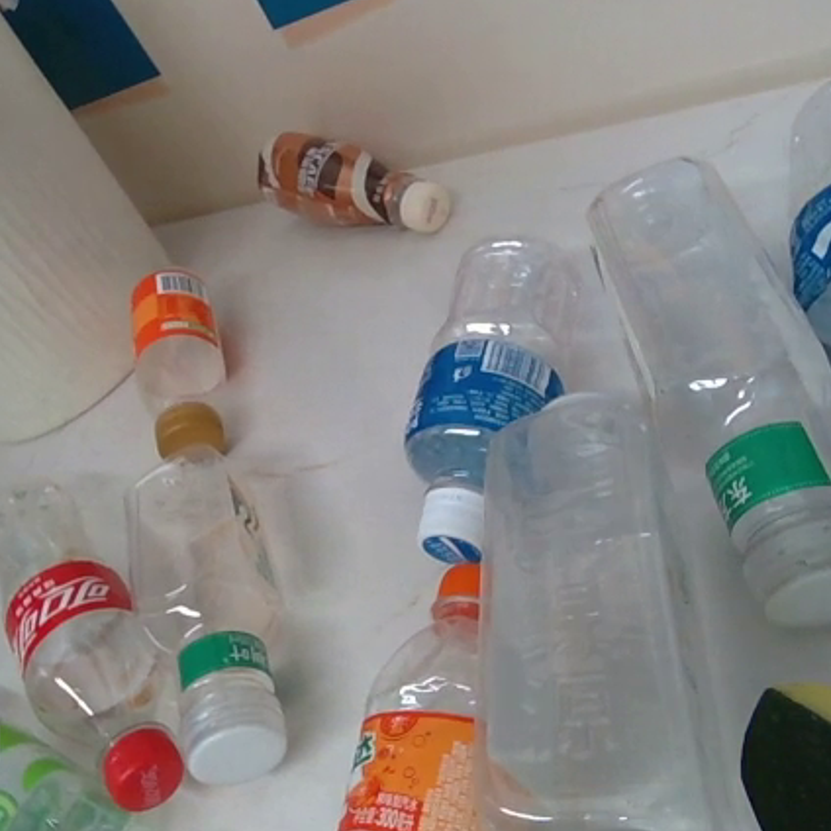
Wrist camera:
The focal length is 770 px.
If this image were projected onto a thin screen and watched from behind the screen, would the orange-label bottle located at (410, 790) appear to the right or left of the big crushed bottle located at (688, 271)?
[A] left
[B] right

B

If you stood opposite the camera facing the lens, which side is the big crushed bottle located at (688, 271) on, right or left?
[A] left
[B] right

A

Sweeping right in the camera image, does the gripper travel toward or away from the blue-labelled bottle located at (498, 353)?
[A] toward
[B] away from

A

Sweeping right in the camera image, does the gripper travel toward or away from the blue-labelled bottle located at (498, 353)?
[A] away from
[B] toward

B

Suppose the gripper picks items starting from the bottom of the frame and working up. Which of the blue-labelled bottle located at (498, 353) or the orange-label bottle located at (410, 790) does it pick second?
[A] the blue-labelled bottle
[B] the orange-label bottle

A

